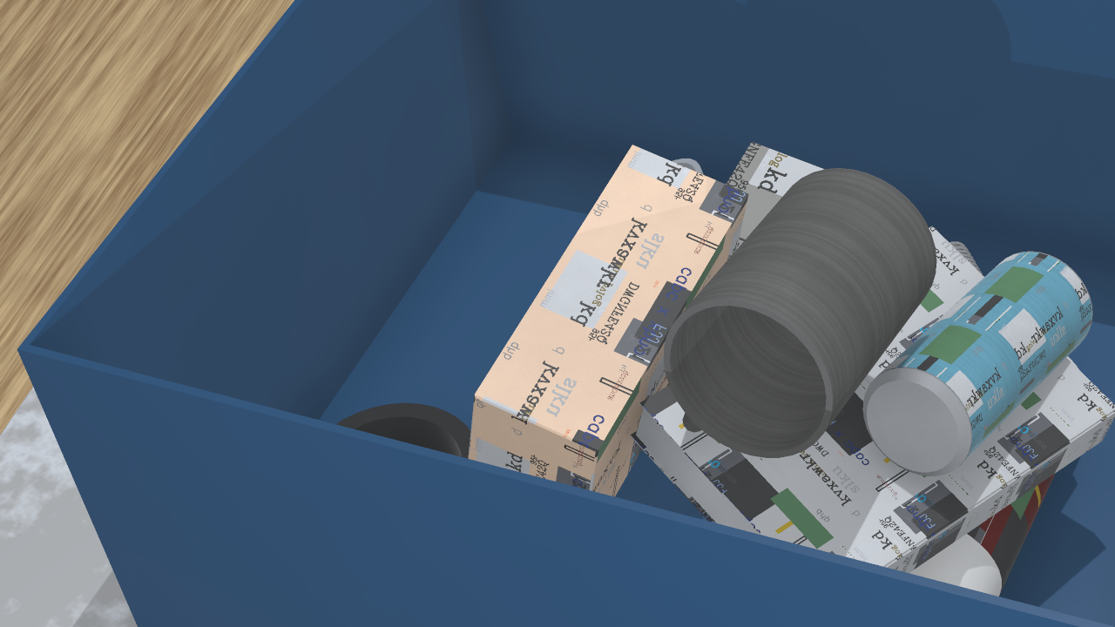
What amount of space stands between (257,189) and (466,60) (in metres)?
0.209

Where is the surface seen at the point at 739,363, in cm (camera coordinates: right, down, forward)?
(7.9, 2.2, 119.7)

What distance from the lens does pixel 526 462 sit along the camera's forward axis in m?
1.220

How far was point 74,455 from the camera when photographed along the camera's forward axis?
49.20 inches

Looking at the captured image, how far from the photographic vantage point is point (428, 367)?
1466 mm

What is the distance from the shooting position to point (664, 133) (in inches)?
60.15

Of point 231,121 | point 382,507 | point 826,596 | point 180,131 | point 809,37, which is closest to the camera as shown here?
point 826,596

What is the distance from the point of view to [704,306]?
3.713 feet

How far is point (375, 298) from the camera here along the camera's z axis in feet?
4.853

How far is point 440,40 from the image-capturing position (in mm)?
1485

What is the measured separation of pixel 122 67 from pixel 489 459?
1.585 m

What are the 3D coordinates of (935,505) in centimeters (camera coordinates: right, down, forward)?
(16.7, 8.5, 121.8)

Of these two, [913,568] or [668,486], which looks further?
[668,486]

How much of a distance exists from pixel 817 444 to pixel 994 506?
87 mm

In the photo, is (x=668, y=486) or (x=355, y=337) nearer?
(x=668, y=486)

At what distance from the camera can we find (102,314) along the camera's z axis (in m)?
1.252

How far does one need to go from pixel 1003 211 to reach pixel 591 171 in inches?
9.47
